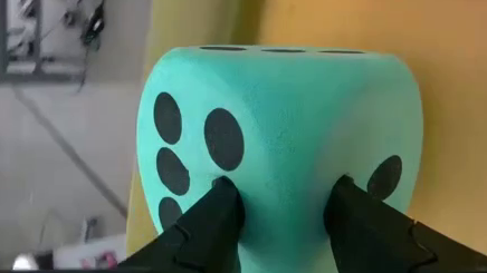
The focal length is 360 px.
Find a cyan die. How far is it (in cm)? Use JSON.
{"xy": [282, 149], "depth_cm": 9.0}
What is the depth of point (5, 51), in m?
1.96
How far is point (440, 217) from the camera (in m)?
0.14
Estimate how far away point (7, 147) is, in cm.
359.1
